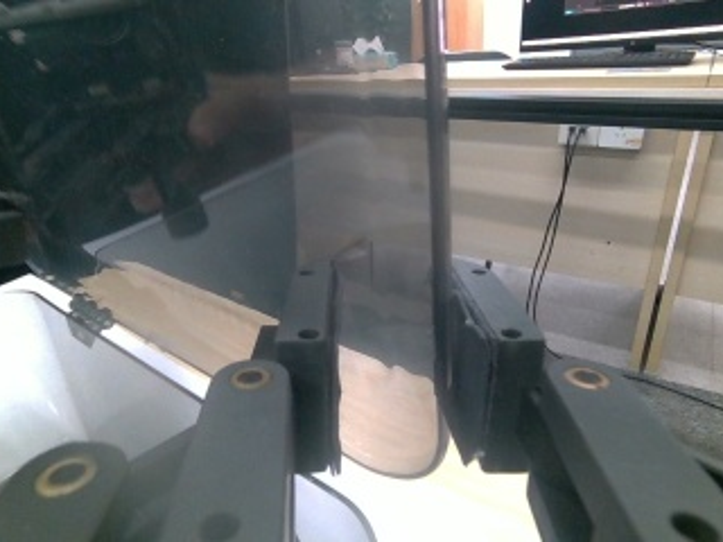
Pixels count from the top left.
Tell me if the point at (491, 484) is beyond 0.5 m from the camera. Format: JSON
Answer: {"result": false}
